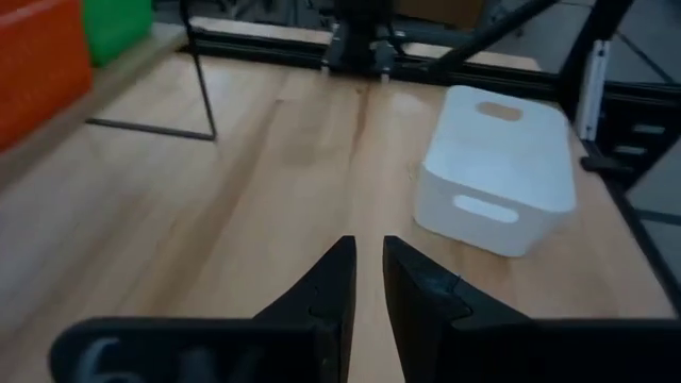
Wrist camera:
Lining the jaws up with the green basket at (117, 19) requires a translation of 20 cm left and 10 cm up.
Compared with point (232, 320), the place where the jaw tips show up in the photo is higher.
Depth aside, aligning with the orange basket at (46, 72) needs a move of 20 cm left and 5 cm up.
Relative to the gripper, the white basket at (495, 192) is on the right.
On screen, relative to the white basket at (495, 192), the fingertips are lower.
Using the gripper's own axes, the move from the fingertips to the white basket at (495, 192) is 13 cm right, 5 cm down and 19 cm forward.
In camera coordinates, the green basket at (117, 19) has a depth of 29 cm.
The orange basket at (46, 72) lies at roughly 22 cm from the camera.
